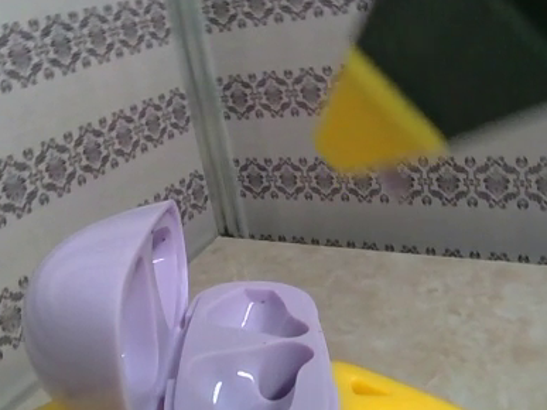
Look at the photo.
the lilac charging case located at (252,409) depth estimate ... 69 millimetres.
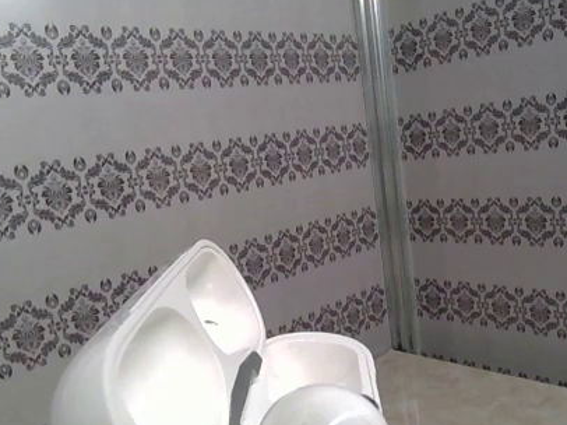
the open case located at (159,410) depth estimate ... 62 millimetres.
